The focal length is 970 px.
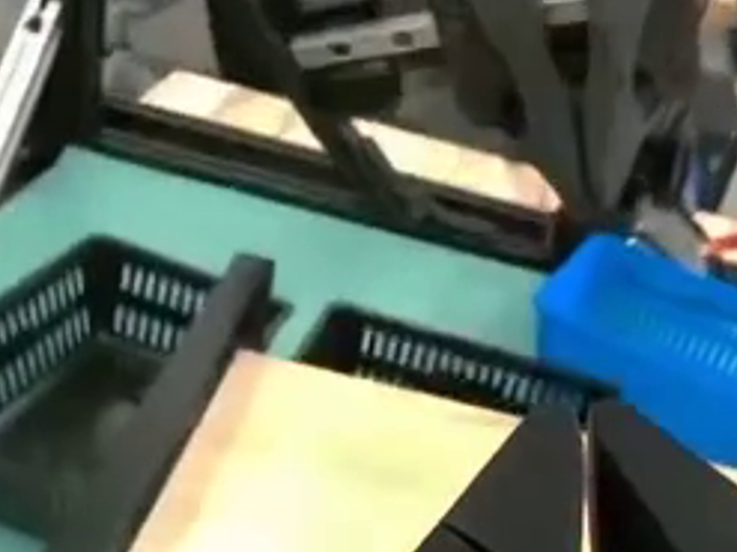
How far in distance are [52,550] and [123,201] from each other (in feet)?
1.53

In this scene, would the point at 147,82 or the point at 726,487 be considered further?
the point at 147,82

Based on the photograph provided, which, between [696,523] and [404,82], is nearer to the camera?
[696,523]

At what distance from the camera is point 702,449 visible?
0.50 meters

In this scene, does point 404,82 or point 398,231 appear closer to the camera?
point 404,82

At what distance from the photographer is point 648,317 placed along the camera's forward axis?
578mm

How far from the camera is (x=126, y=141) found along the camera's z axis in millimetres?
679

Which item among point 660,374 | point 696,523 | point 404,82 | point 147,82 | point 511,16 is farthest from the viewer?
point 147,82

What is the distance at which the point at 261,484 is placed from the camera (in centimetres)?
24.9

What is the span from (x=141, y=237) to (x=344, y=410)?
1.165 feet

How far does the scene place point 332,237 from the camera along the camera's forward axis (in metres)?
0.63

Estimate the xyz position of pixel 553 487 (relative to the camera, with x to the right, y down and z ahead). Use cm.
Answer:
(1.6, 1.8, 8.0)

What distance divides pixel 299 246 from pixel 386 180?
0.248 feet

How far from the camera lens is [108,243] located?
1.679 ft

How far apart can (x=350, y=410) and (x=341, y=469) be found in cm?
2.5

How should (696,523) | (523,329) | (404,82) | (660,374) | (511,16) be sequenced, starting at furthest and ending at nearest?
(523,329) > (660,374) > (404,82) > (511,16) > (696,523)

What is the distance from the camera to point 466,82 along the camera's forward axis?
278 mm

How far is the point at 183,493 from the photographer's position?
243 mm

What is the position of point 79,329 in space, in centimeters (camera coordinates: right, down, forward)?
(-14.2, 2.7, 51.1)

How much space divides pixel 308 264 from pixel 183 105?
0.656 ft

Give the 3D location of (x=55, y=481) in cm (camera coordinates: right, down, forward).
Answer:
(-12.0, 8.0, 39.8)

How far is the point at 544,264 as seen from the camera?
0.64 metres
